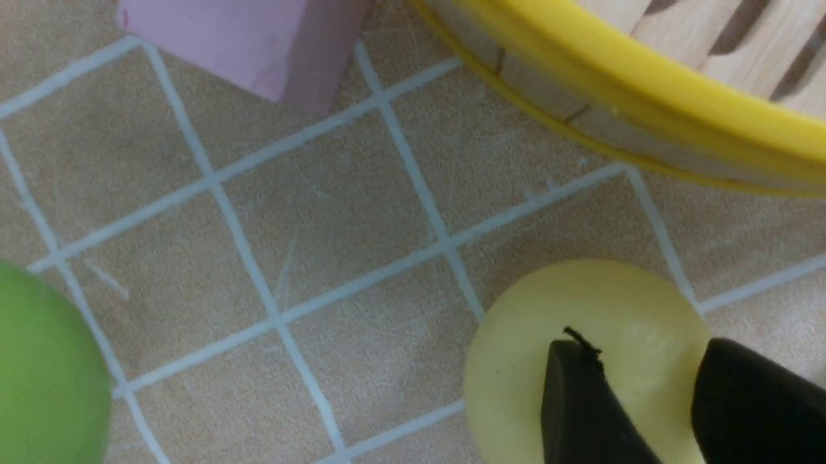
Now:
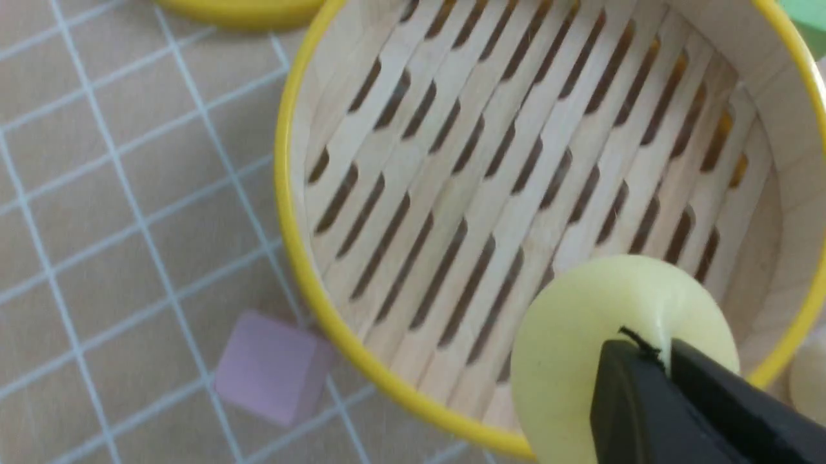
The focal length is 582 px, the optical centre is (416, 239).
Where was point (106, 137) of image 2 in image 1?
out of view
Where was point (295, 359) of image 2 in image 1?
out of view
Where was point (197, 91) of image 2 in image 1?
out of view
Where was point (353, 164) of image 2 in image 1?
out of view
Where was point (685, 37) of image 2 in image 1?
out of view
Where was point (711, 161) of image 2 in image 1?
out of view
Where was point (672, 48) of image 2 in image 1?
out of view
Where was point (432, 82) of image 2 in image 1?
out of view
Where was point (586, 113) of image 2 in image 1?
out of view
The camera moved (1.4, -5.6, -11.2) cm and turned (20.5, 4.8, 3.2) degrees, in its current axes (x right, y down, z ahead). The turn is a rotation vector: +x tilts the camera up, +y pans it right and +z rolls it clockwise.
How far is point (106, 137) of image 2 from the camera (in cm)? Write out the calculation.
Match in image 1: out of view, so can't triangulate
Depth ~ 29.7 cm
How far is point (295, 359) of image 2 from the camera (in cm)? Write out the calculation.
Match in image 1: out of view, so can't triangulate
Depth ~ 23.2 cm
